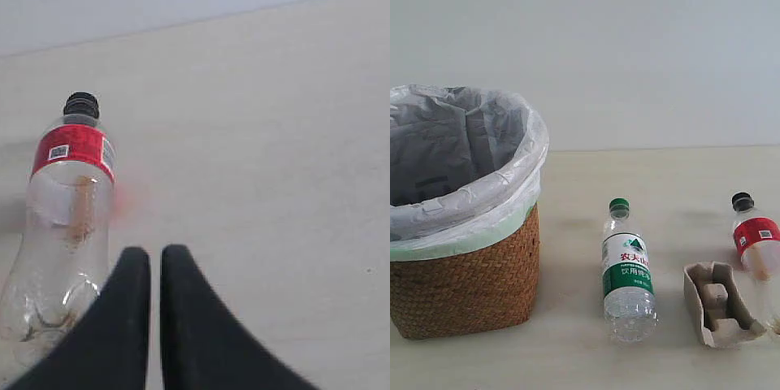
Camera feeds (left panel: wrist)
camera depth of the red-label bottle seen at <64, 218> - 365 millimetres
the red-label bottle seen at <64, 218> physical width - 64 millimetres
